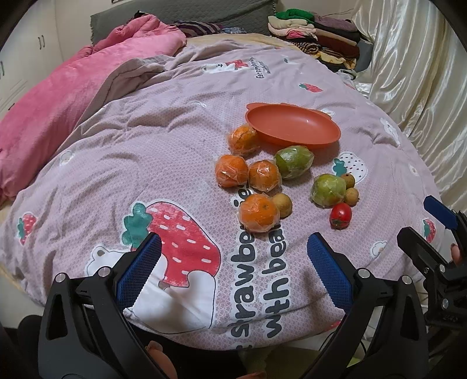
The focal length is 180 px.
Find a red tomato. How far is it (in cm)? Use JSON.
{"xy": [341, 213], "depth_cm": 17.9}
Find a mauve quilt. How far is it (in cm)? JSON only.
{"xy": [133, 171], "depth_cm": 20.6}
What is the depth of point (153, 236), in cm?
10.0
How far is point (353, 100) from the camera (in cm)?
39.8
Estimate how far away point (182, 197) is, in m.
0.20
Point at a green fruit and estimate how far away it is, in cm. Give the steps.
Location: (294, 161)
Opposite edges: (289, 146), (301, 174)
Apparent size = √((301 − 289)² + (174 − 146)²) = 30 px
Actual size ≈ 3.7 cm
Distance = focal length × actual size ÷ apparent size = 180 × 3.7 ÷ 30 = 22.2 cm
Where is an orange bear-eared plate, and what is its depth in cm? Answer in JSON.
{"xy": [282, 124], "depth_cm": 29.0}
